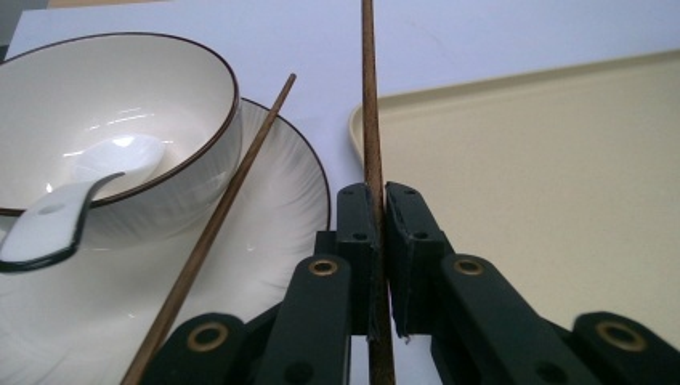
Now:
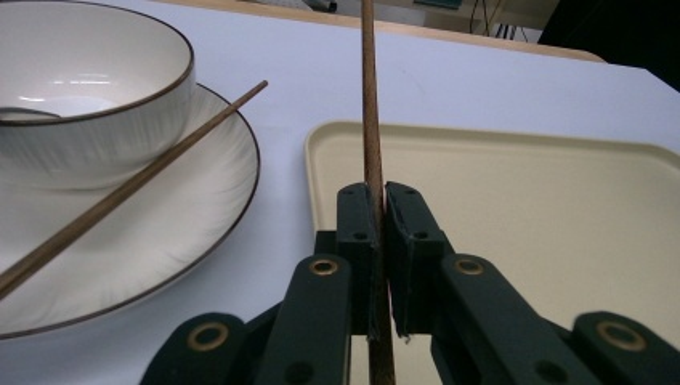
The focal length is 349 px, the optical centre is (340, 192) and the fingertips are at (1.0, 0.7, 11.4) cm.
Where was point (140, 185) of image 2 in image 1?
[220, 224]
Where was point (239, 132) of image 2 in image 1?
[287, 136]
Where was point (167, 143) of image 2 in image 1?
[232, 170]
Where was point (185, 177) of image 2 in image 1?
[248, 195]
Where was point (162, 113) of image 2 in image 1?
[229, 145]
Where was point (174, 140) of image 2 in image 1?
[235, 165]
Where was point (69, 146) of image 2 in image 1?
[155, 205]
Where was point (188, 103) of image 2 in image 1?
[243, 125]
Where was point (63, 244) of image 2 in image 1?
[177, 305]
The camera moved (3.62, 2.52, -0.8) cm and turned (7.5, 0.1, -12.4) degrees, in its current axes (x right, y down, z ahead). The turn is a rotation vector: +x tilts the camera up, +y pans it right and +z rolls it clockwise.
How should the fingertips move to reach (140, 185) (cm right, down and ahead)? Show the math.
Match in image 1: (220, 224)
Lens distortion: small
Without the rotation = (220, 224) rotated by (-7.5, -0.1, 12.4) degrees = (208, 243)
Shift in x = 208 - 140 = 68 px
Pixels from centre = 208 - 340 = -132 px
Depth = (focal length × move right - pixels from centre × move ahead) / shift = (349 × 3.62 - (-132) × (-0.8)) / 68 = (1263.38 - 105.6) / 68 = 1157.78 / 68 = 17.0 cm
Right of the camera = (x - centre x) × depth / focal length = (140 - 340) × 17.0 / 349 = -9.7 cm
Down from the camera = (y - centre y) × depth / focal length = (185 - 192) × 17.0 / 349 = -0.3 cm
Offset = (right, down, depth) - fingertips = (-9.7, -0.3, 17.0) - (1.0, 0.7, 11.4) = (-10.7, -1.0, 5.6) cm
Would the fingertips close on that exact spot? no
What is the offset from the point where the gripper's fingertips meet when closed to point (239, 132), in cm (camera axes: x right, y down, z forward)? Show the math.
Match in image 1: (287, 136)
Lens distortion: small
Without the rotation = (287, 136) rotated by (-7.5, -0.1, 12.4) degrees = (295, 172)
Shift in x = 295 - 239 = 56 px
Pixels from centre = 295 - 340 = -45 px
Depth = (focal length × move right - pixels from centre × move ahead) / shift = (349 × 3.62 - (-45) × (-0.8)) / 56 = (1263.38 - 36) / 56 = 1227.38 / 56 = 21.9 cm
Right of the camera = (x - centre x) × depth / focal length = (239 - 340) × 21.9 / 349 = -6.3 cm
Down from the camera = (y - centre y) × depth / focal length = (132 - 192) × 21.9 / 349 = -3.8 cm
Offset = (right, down, depth) - fingertips = (-6.3, -3.8, 21.9) - (1.0, 0.7, 11.4) = (-7.3, -4.5, 10.5) cm
Would the fingertips close on that exact spot? no
